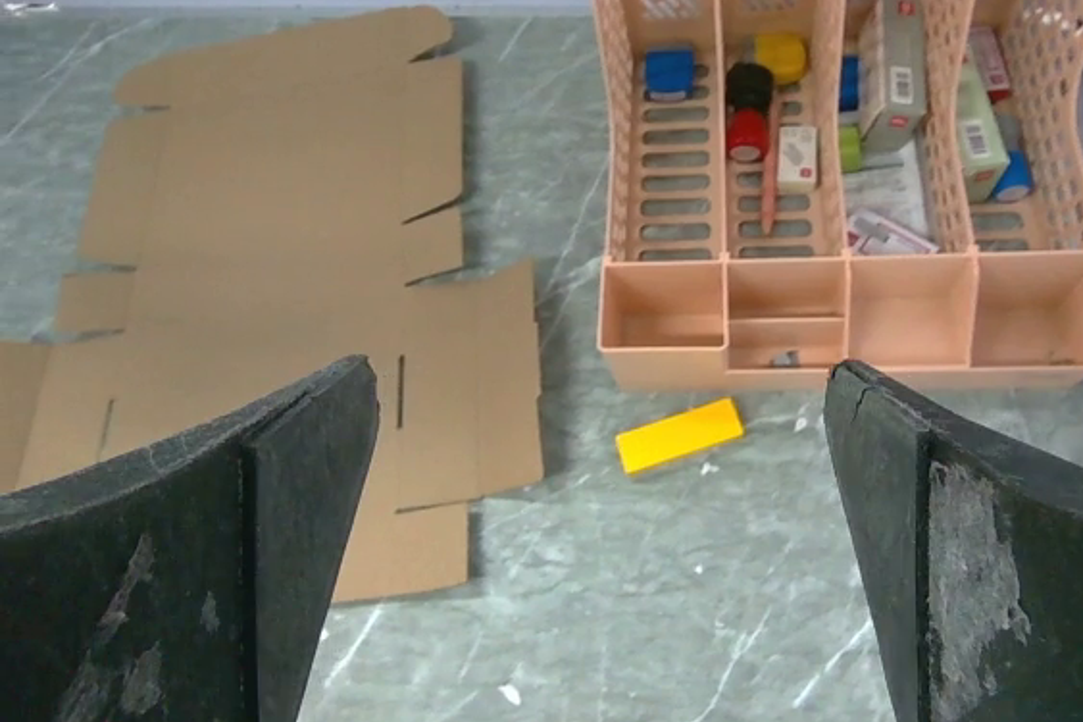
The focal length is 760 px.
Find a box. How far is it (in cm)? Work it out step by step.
Position in the image: (891, 39)
Edges: (860, 72), (924, 72)
Span in pixels = 924 - 860 = 64 px
Physical span ≈ 4.9 cm
Depth = focal length × physical span / span in pixels = 760 × 4.9 / 64 = 58.2 cm
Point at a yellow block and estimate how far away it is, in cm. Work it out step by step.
Position in the image: (656, 443)
Edges: (621, 455), (738, 416)
Span in pixels = √((738 - 621)² + (455 - 416)²) = 123 px
Physical span ≈ 8.7 cm
Depth = focal length × physical span / span in pixels = 760 × 8.7 / 123 = 53.8 cm
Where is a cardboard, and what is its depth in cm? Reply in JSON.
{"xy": [276, 206], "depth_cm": 68.5}
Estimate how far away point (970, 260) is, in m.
0.480
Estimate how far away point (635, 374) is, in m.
0.533
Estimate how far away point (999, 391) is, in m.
0.533
